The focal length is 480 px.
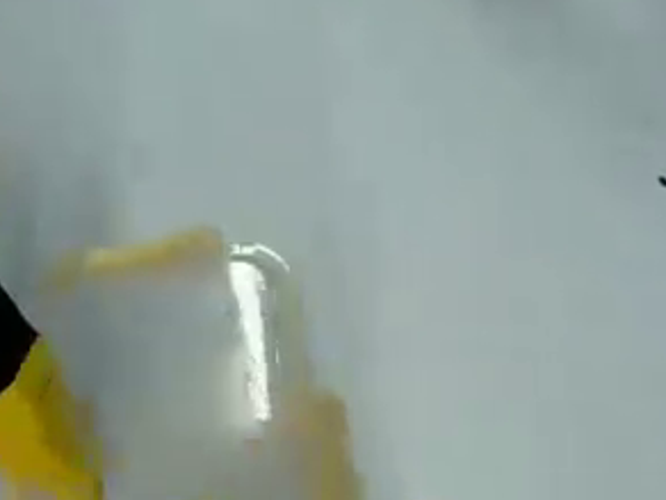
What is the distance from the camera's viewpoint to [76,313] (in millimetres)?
220

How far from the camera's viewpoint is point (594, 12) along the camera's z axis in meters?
0.386

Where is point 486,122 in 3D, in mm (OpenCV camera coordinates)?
(101, -84, 298)

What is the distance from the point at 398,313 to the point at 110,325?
0.144 m

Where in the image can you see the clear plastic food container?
[208,405]

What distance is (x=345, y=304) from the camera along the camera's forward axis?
23.7cm

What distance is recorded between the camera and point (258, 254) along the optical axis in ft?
0.796

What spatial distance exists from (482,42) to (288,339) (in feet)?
0.869

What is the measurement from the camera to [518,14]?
0.358 metres

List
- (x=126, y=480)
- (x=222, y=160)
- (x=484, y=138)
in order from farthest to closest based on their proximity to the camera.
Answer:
(x=484, y=138), (x=222, y=160), (x=126, y=480)

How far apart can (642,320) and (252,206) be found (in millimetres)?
243

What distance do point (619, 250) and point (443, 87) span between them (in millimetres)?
155

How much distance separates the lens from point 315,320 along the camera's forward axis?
0.761 ft

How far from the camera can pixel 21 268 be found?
226 mm

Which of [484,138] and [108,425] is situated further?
[484,138]

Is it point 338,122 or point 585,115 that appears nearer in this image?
point 338,122

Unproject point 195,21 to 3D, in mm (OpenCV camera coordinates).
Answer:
(-95, -167, 311)

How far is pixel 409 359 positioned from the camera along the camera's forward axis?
0.229m
